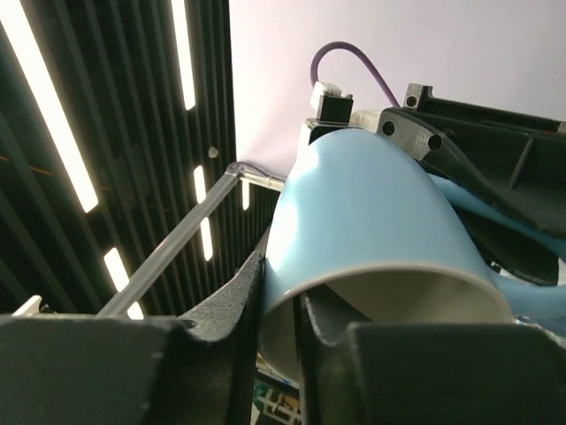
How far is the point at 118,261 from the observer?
2.405m

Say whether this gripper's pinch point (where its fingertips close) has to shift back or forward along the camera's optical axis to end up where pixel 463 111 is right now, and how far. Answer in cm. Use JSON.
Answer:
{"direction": "forward", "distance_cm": 5.2}

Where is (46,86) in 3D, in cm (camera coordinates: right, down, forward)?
(-103.0, -54.5, 148.2)

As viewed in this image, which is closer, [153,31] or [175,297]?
[153,31]

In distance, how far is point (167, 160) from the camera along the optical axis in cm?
257.2

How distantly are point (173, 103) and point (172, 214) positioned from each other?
3.045 feet

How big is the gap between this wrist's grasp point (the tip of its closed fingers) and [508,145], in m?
0.129

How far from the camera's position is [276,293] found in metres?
0.101

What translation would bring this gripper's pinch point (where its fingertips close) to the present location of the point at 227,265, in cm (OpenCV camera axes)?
(-66.7, 60.6, 395.3)

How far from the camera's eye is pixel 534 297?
0.118 metres

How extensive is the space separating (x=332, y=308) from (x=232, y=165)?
0.910 meters

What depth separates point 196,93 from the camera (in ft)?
8.610

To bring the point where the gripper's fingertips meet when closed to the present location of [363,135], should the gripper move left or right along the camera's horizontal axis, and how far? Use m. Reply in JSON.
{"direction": "right", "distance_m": 0.038}

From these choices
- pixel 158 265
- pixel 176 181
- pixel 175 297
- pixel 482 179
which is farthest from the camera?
pixel 175 297

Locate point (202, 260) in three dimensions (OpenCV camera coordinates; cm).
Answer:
(-83.3, 49.0, 350.8)

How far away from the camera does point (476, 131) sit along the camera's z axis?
0.180 m

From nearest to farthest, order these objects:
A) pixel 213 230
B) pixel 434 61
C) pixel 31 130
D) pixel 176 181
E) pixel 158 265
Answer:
pixel 434 61 → pixel 158 265 → pixel 31 130 → pixel 176 181 → pixel 213 230

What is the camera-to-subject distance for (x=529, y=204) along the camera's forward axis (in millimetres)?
130

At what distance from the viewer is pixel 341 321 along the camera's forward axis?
76mm

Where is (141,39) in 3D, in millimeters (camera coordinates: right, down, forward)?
(-798, -968, 1922)

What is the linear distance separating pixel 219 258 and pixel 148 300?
111.2 centimetres

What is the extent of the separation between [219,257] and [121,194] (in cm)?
178.9

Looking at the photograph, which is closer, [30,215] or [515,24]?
[515,24]

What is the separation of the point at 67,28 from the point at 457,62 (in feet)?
5.397

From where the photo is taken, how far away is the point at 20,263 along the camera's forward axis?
175.5cm

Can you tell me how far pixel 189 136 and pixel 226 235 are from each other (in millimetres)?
1463
